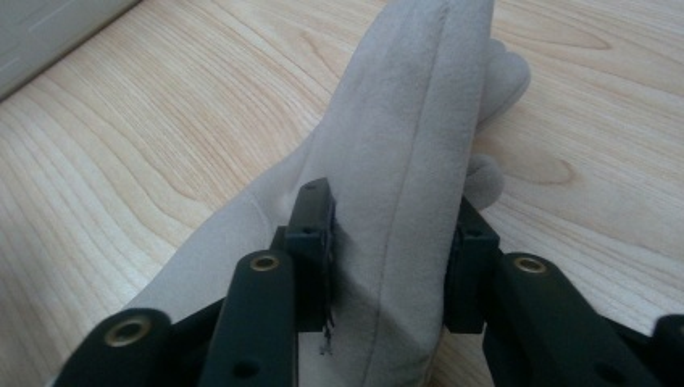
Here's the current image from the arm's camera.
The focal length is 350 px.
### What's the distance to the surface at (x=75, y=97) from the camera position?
approx. 7.5 inches

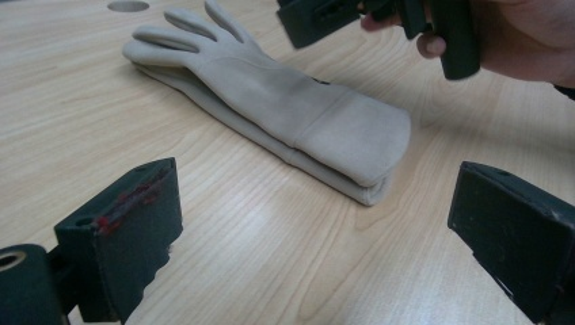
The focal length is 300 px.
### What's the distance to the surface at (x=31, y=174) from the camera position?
approx. 6.6 inches

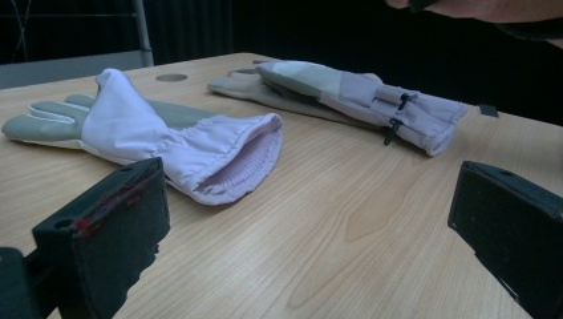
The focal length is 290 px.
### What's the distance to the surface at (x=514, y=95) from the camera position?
approx. 17.9 inches

